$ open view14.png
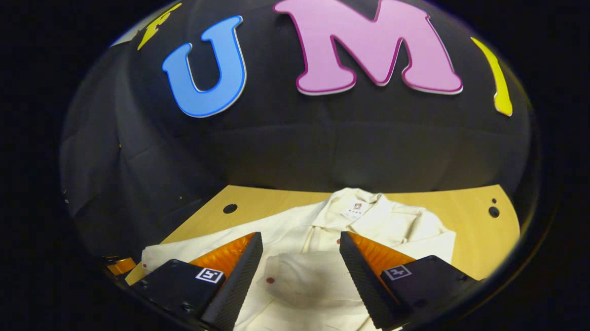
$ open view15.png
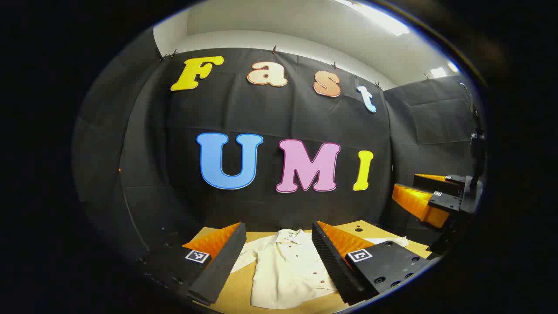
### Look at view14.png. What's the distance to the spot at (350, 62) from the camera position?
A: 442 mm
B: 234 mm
B

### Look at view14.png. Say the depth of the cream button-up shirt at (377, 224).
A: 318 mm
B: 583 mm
A

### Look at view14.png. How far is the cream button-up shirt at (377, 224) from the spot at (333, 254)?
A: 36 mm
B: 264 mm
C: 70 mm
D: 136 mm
D

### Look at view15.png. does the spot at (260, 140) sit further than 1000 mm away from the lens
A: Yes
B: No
B

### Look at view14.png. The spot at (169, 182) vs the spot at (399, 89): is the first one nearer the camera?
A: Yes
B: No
B

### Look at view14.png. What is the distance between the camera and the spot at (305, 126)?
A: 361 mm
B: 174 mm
A

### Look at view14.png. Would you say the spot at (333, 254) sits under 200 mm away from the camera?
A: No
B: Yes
A

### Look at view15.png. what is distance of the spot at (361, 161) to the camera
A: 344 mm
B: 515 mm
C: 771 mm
C

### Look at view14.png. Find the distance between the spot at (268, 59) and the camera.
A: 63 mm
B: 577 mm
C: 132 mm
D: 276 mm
D

